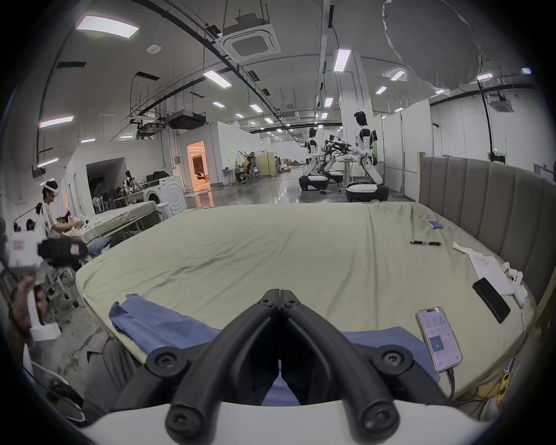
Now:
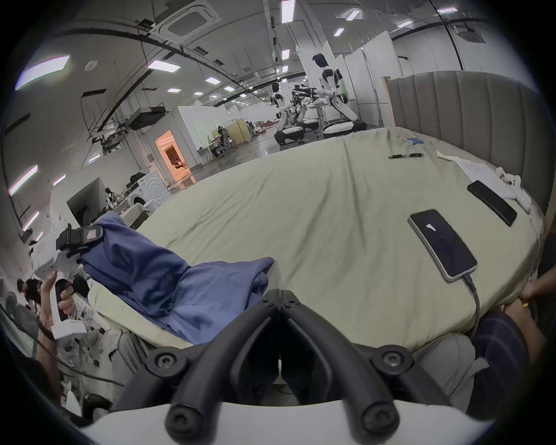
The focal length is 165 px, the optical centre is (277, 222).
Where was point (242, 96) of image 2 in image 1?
[278, 130]
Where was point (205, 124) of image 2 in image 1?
[237, 147]
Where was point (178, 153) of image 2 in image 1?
[204, 165]
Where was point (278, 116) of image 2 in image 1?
[308, 161]
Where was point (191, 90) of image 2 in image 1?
[234, 110]
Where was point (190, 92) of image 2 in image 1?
[233, 112]
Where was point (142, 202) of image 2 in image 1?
[157, 202]
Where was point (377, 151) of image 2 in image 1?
[400, 231]
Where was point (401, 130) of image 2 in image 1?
[424, 209]
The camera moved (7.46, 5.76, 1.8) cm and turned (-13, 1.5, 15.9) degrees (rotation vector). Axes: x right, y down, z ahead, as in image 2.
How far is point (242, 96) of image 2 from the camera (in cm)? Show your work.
Match in image 1: (278, 130)
Lens distortion: too large to triangulate
Depth by eye ~ 638.5 cm
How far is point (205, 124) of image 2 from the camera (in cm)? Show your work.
Match in image 1: (237, 147)
Lens distortion: too large to triangulate
Depth by eye ~ 694.5 cm
